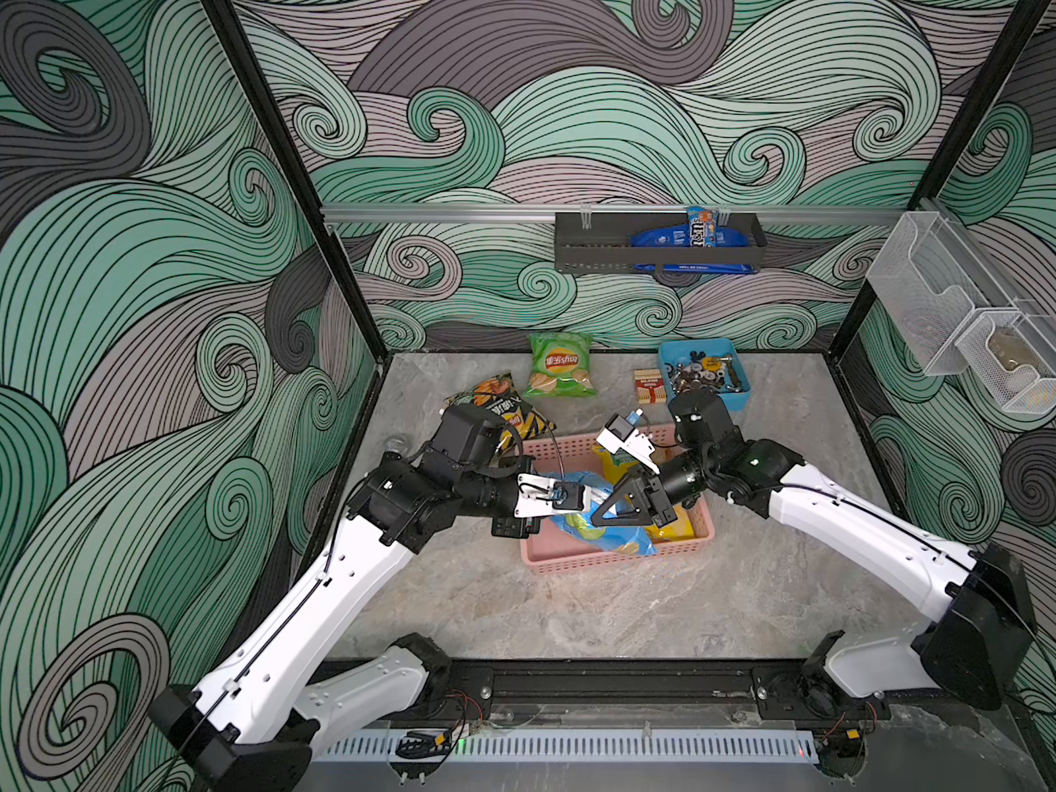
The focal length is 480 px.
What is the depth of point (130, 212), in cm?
59.1
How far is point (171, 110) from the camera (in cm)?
65.4
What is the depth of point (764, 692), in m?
0.740
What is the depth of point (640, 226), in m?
0.968
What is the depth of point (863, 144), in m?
0.881
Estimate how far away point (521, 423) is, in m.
1.017
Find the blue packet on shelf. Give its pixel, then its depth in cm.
(668, 235), 94.9 cm
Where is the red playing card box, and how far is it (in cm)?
(651, 389), 113.5 cm
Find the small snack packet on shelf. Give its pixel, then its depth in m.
(702, 220), 0.925 m
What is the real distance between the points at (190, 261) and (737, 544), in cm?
100.0
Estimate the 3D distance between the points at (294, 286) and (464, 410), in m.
0.625
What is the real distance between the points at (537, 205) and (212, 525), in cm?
77.9
